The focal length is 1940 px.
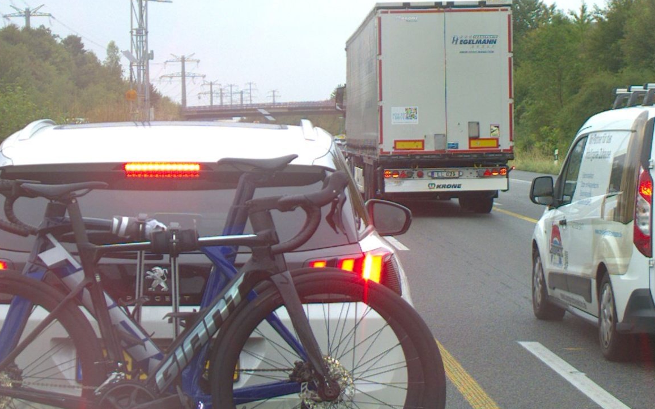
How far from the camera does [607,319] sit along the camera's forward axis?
46.0 feet

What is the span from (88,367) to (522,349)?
8.33m

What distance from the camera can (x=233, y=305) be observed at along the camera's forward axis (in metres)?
5.80

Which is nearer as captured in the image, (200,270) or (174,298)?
(200,270)

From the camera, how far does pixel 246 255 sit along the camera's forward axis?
5.67m

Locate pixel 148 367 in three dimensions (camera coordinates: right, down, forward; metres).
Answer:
(-0.53, 0.48, 5.75)

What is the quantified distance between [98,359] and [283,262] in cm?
60

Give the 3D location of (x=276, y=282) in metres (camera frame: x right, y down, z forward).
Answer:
(-0.14, 0.22, 5.58)

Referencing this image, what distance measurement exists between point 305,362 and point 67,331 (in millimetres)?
761

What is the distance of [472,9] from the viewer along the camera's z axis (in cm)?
3613

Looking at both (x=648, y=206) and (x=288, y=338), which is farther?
(x=648, y=206)

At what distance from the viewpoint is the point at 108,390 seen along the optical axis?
18.2 feet

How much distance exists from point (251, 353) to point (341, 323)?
81 cm

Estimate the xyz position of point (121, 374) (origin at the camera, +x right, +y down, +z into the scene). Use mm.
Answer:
(-624, 512, 5879)

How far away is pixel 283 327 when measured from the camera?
5601 mm

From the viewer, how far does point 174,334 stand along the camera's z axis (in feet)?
20.2

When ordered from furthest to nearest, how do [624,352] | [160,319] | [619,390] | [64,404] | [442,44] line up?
[442,44] > [624,352] > [619,390] > [160,319] > [64,404]

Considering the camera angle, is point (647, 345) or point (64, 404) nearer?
point (64, 404)

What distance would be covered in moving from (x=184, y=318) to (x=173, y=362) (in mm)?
604

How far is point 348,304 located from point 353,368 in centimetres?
64

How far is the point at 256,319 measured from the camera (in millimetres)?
5703

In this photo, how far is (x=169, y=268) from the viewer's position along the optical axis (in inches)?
219

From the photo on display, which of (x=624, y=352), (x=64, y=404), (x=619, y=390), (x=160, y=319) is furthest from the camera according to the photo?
(x=624, y=352)
